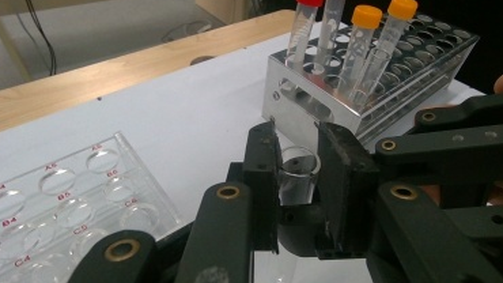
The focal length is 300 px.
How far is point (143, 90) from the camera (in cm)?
32.8
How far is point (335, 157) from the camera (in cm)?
8.7
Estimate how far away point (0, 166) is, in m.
0.242
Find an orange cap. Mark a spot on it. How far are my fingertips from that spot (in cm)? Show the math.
Where the fingertips would meet: pixel (292, 148), depth ≈ 11.2 cm
Orange cap: pixel (403, 6), depth ≈ 23.7 cm
Forward = object depth − fingertip depth = 23.7 − 11.2 = 12.5 cm
Right of the fingertips ≈ 10.1 cm
Down from the fingertips ≈ -11.2 cm
Straight-line distance = √(forward² + right² + down²) = √(12.5² + 10.1² + (-11.2)²) = 19.6 cm
